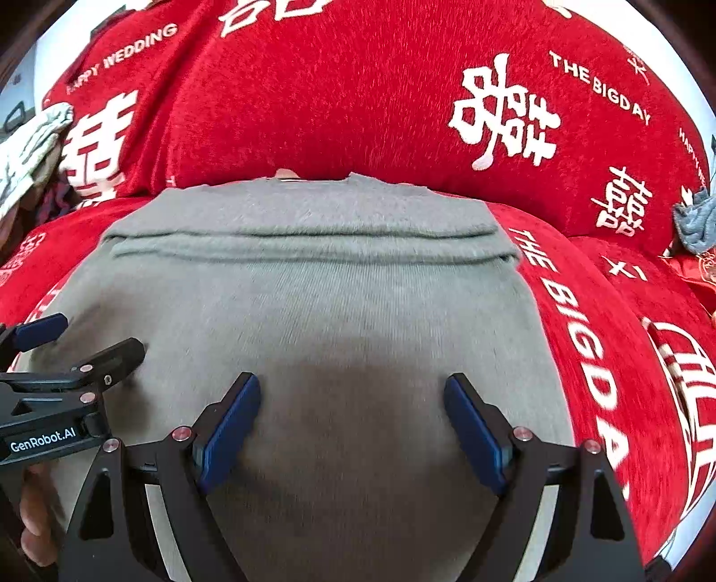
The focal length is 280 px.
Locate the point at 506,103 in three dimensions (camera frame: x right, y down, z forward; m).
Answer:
(0.228, -0.296, 0.275)

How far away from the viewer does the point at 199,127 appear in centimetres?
33.8

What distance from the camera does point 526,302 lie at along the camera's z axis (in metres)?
0.153

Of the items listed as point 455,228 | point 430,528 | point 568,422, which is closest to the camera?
point 430,528

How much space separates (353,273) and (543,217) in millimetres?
415

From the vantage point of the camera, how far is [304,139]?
0.347 m

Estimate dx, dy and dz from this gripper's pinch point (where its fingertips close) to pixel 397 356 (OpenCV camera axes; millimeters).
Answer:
(21, -12, 1)

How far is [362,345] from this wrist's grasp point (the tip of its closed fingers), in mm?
18

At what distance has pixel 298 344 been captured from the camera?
0.135 meters

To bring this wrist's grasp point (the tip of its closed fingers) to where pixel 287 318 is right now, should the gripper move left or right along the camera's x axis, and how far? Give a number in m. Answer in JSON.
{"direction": "left", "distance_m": 0.036}

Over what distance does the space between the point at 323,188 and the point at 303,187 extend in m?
0.030

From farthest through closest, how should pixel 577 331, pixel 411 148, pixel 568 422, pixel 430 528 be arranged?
pixel 411 148 > pixel 577 331 > pixel 568 422 > pixel 430 528

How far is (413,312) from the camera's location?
15.1 cm

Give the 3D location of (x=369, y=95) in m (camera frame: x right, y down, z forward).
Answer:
(0.026, -0.289, 0.298)

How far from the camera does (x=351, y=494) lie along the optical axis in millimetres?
85

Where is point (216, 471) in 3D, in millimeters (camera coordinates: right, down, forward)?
(-40, 49, 64)

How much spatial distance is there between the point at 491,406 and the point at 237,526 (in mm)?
104

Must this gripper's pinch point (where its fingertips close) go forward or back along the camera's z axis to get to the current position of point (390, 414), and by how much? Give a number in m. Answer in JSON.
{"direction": "back", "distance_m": 0.020}

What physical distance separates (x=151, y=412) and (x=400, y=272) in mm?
167

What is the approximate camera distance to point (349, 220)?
0.208 meters

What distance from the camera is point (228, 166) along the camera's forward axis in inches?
15.34

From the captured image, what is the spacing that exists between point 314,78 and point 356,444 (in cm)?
42.6

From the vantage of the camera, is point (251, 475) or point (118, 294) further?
point (118, 294)

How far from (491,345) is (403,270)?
2.97 inches

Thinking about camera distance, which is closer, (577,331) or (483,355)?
(483,355)

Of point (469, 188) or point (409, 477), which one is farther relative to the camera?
point (469, 188)

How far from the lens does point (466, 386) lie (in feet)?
0.323
